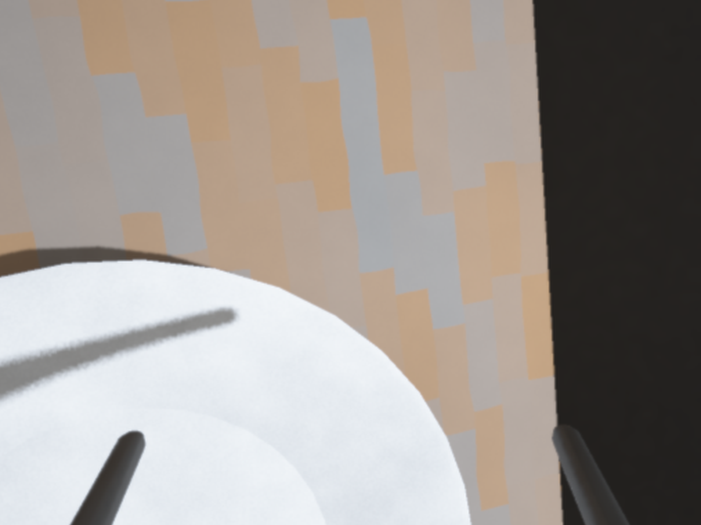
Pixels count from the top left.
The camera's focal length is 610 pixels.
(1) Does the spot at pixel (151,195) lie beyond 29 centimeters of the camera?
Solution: No.
